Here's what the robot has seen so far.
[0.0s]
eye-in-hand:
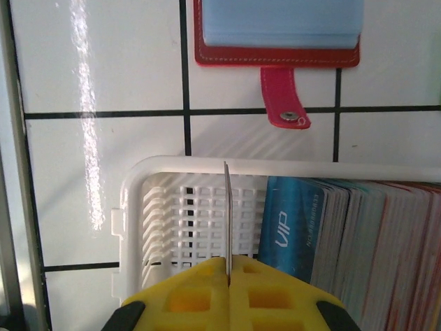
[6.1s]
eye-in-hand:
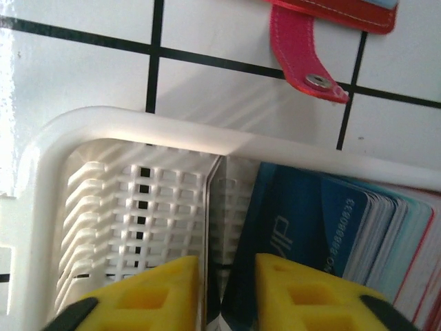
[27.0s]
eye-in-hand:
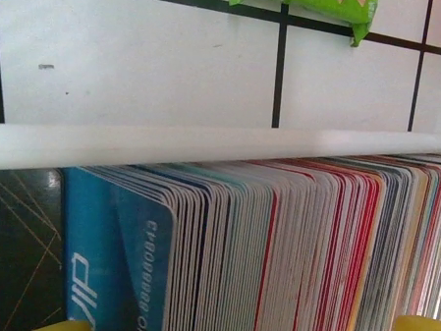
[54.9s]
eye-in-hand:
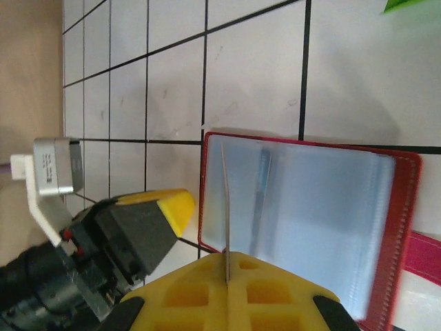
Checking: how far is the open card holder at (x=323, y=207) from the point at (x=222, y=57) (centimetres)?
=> About 15.0 cm.
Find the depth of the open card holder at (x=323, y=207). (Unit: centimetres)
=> About 16.6 cm.
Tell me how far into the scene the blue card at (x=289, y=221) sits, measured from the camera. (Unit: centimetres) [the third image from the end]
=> About 10.7 cm.
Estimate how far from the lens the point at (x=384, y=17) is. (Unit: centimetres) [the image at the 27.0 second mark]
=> About 18.5 cm.
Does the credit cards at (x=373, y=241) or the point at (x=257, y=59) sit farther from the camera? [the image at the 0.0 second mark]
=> The point at (x=257, y=59).
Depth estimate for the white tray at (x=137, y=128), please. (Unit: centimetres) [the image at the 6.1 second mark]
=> About 7.5 cm.
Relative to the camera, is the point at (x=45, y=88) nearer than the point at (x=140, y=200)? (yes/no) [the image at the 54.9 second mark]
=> No.
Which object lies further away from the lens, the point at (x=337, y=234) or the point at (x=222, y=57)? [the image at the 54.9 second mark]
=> The point at (x=222, y=57).
